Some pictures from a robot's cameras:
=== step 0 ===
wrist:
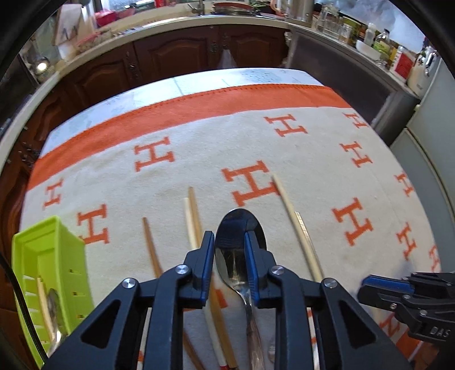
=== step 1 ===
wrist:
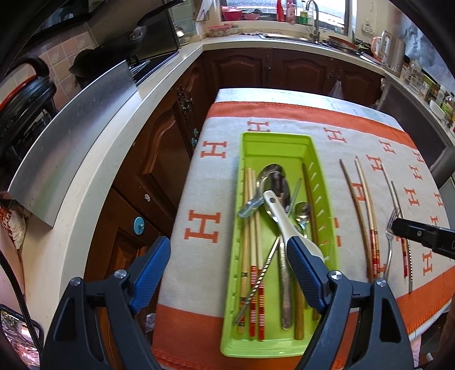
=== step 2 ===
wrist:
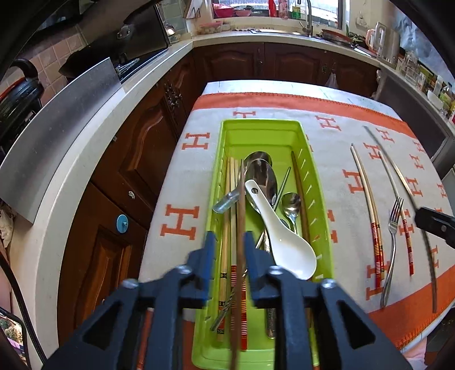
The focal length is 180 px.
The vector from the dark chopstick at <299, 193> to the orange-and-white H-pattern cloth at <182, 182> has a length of 0.163 m.
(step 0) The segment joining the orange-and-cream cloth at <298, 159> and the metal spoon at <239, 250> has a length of 0.128 m.
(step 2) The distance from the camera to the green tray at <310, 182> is 0.192 m.
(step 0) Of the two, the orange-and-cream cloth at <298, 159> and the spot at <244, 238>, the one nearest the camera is the spot at <244, 238>.
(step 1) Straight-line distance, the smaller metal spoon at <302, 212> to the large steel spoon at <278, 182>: 0.054 m.
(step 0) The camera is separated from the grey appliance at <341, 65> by 0.435 m.
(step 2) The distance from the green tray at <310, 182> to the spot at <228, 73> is 0.853 m.
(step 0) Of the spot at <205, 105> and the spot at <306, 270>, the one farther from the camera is the spot at <205, 105>.
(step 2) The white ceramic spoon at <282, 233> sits 0.176 m from the camera.
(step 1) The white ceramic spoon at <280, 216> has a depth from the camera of 0.209 m.
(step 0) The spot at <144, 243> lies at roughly 0.139 m from the camera.
